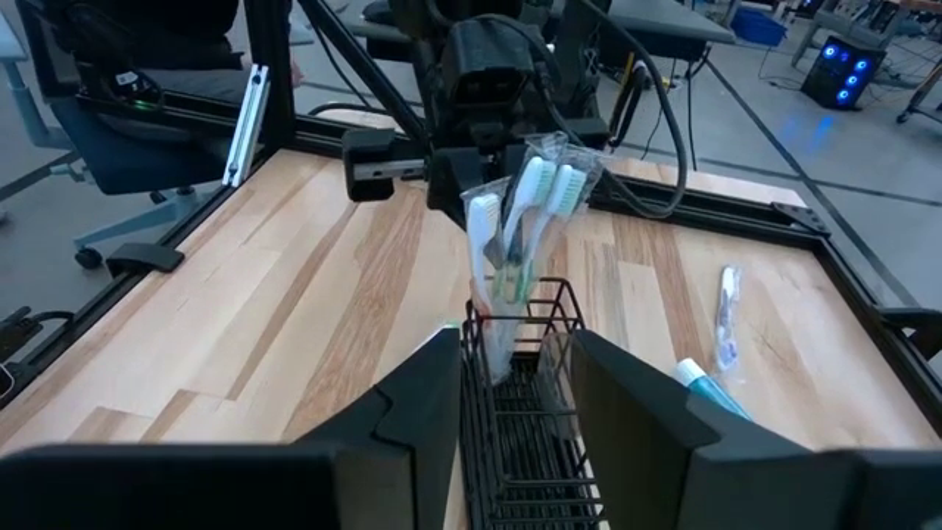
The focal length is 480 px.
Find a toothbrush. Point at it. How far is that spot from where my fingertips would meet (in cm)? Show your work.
Where the fingertips would meet: at (517, 349), depth: about 10.9 cm
Toothbrush: at (486, 205), depth: about 28.3 cm
Ahead = object depth - fingertip depth = 28.3 - 10.9 = 17.4 cm
Right of the fingertips: about -0.1 cm
Down from the fingertips: about -5.6 cm
Total distance = sqrt(ahead^2 + right^2 + down^2) = sqrt(17.4^2 + (-0.1)^2 + (-5.6)^2) = 18.3 cm
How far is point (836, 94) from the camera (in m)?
4.254
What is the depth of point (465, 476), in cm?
33.0
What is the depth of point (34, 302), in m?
1.406
